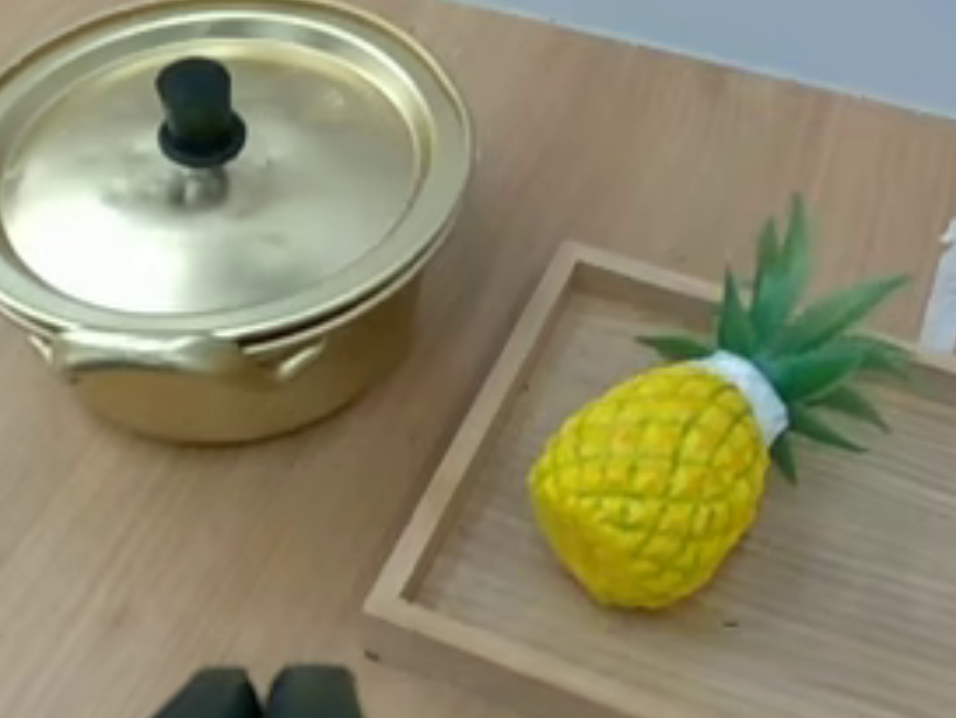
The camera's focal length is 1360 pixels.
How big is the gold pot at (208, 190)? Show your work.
Real size ≈ 16.6 cm
Edge pixels: (70, 28), (387, 369)
Size in the image = sqrt((387 - 70)^2 + (369 - 28)^2) = 466 px
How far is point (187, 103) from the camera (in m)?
0.408
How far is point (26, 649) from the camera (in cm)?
40.0
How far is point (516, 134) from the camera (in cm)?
54.5
